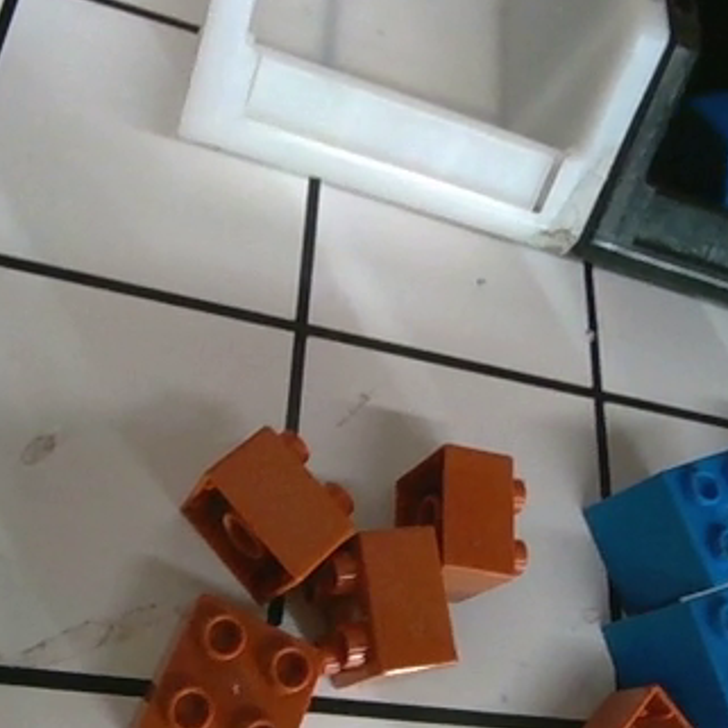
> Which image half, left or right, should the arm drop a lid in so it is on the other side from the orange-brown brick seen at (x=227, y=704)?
right
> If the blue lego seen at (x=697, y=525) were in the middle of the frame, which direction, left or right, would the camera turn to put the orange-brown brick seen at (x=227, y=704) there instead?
left
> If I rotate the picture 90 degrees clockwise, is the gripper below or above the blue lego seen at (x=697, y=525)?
above
